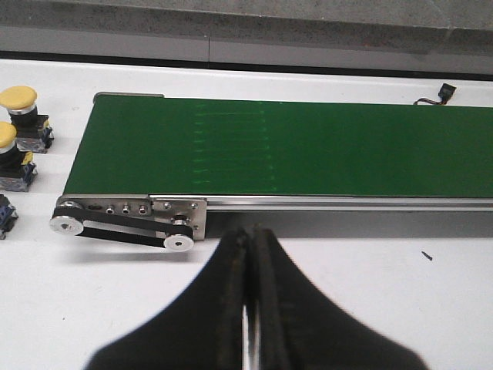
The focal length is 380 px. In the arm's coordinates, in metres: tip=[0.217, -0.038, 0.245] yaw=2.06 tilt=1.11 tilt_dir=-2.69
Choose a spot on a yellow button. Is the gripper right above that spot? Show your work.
Yellow button: pixel (18, 96)
Going straight down, the gripper lands: below the picture
Error right in the picture ≈ -0.230 m
Error up in the picture ≈ 0.285 m
Picture right, in the arm's axes = (cos(yaw), sin(yaw)) = (cos(2.06), sin(2.06)) = (-0.470, 0.883)
Picture up, in the arm's axes = (-sin(yaw), cos(yaw)) = (-0.883, -0.470)
Move = error right × picture right + error up × picture up = -0.230 × (-0.470, 0.883) + 0.285 × (-0.883, -0.470) = (-0.144, -0.337) m
Goal = tip + move = (0.217, -0.038) + (-0.144, -0.337) = (0.073, -0.375) m
Length of the move = √((-0.144)² + (-0.337)²) = 0.366 m
Lined up (within 0.02 m)? 0.366 ≥ 0.02, so no
